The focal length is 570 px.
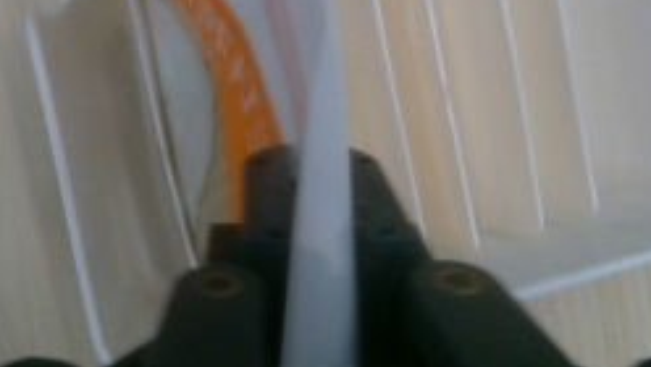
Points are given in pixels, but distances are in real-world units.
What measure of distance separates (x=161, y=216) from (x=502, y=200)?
159mm

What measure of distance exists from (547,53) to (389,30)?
7.0 cm

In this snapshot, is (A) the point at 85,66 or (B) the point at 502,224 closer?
(A) the point at 85,66

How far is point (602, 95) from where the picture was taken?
0.856 feet

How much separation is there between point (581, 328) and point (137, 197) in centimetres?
24.4

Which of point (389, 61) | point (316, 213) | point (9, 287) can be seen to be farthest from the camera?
point (389, 61)

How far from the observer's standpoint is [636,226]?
0.765ft

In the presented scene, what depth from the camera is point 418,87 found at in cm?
28.0

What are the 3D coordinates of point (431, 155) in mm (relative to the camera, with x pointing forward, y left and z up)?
(284, -50, 14)

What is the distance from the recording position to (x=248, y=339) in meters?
0.064

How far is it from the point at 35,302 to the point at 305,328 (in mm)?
211

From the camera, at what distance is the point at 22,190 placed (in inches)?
9.30

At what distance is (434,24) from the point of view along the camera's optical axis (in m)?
0.278

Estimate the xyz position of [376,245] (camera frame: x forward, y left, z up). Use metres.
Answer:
(0.082, -0.007, -0.009)

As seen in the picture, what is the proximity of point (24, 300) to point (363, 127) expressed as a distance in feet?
0.570

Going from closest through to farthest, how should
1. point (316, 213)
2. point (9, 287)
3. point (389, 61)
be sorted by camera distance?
point (316, 213) < point (9, 287) < point (389, 61)

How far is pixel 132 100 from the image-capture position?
0.245 m

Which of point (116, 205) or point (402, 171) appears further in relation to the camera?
point (402, 171)

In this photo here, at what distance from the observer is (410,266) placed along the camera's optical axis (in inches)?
3.23

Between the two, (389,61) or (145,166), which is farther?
(389,61)

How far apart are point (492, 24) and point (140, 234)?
191 mm

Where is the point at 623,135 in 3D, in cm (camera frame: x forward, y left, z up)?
(25.7, -12.5, 2.1)

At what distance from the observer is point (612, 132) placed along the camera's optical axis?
26.0cm
